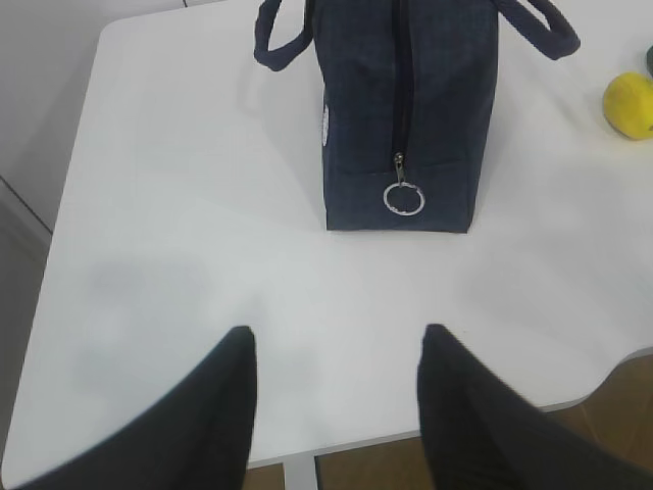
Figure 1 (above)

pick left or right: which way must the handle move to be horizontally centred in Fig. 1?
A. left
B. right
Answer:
A.
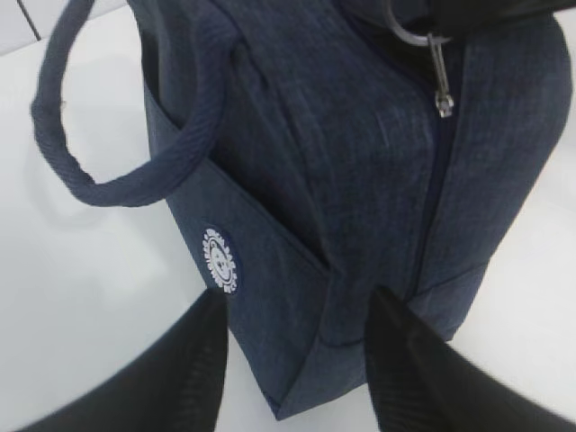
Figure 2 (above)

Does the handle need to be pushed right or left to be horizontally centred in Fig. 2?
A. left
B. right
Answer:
B.
